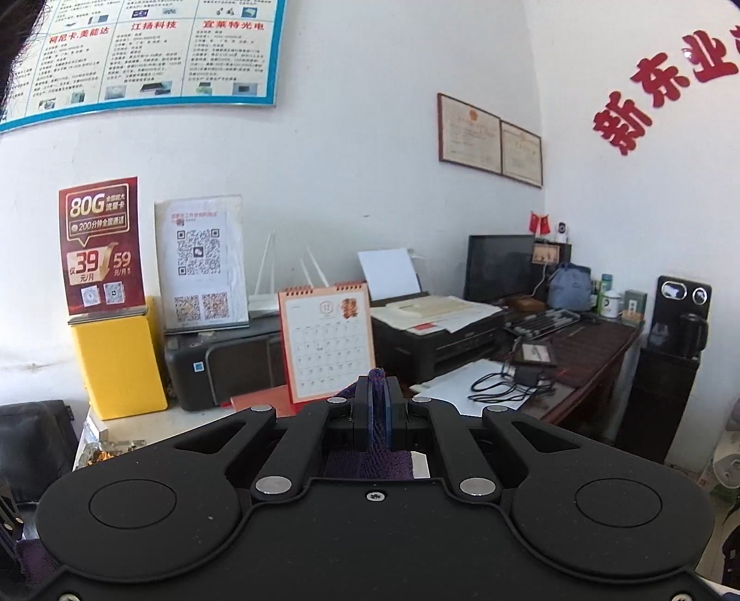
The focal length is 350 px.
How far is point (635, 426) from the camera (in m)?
1.206
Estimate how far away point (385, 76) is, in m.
1.108
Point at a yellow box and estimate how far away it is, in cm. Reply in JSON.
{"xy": [116, 365], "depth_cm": 60.2}
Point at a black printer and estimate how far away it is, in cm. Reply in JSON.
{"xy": [221, 365], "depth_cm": 68.4}
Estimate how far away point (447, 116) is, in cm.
129.7
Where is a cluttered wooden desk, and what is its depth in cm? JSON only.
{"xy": [577, 347], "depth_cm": 107.4}
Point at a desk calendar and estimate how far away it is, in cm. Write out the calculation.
Location: (326, 340)
Edges: (284, 347), (372, 337)
Size in pixels = sqrt((372 - 284)^2 + (347 - 337)^2) = 89 px
True size: about 17.0 cm
Depth = focal length * true size / size in pixels = 350 * 17.0 / 89 = 66.9 cm
